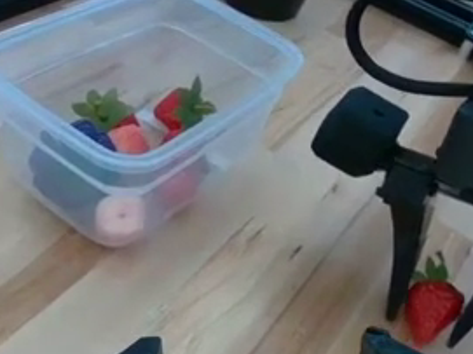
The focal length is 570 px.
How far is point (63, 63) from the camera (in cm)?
33.5
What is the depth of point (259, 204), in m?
0.379
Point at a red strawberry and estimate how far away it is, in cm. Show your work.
Position in the image: (433, 306)
Opposite edges: (403, 313), (454, 287)
Apparent size = sqrt((454 - 403)^2 + (313 - 287)^2) = 57 px
Real size: about 3.2 cm
Distance from the camera = focal length * real size / apparent size = 570 * 3.2 / 57 = 32.0 cm
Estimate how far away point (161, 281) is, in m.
0.320
